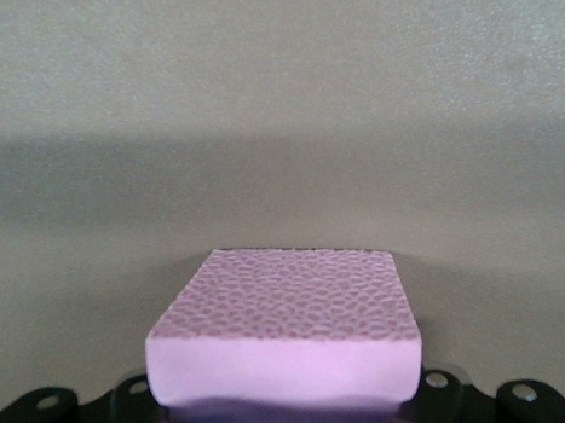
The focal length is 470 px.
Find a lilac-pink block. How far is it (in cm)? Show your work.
Pixel: (278, 326)
Opposite edges: (153, 328), (416, 328)
Apparent span = 416 - 153 = 263 px
Real span ≈ 5.8 cm
Distance = focal length × real span / apparent span = 470 × 5.8 / 263 = 10.4 cm
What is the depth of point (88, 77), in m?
0.152
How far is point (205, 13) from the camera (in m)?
0.150
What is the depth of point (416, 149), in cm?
15.5
